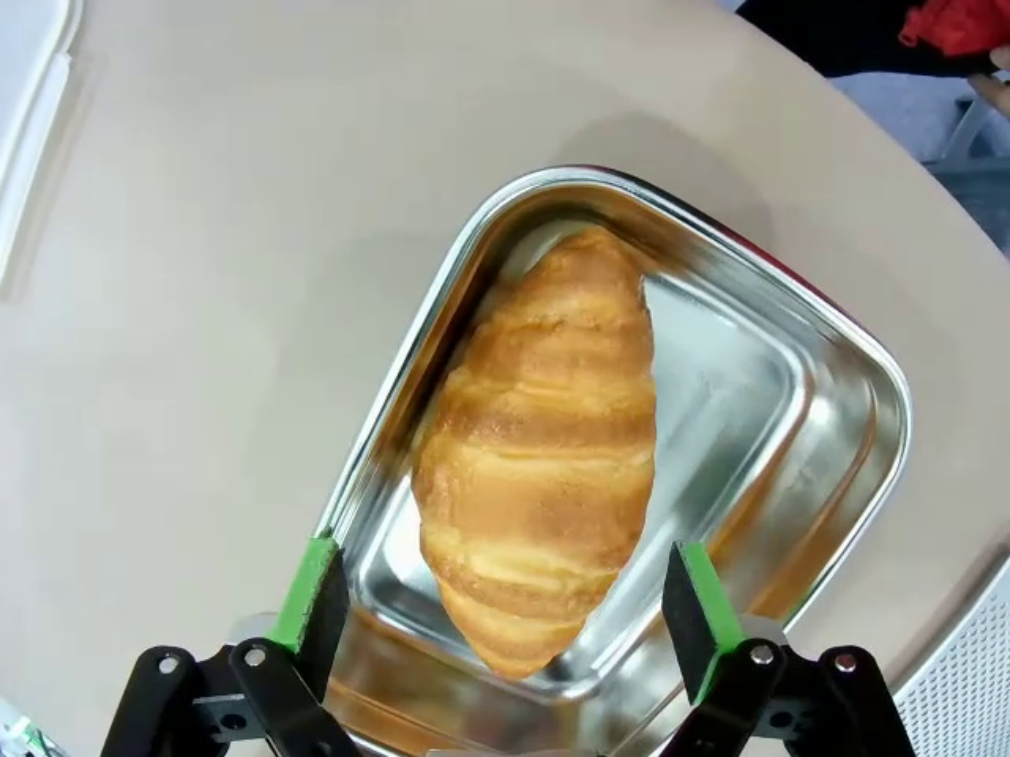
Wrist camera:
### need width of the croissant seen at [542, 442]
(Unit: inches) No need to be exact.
about 3 in

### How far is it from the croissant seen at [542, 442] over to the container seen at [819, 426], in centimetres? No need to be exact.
about 9 cm

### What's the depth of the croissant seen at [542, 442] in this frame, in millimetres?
about 140 mm

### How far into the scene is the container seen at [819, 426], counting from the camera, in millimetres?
about 160 mm

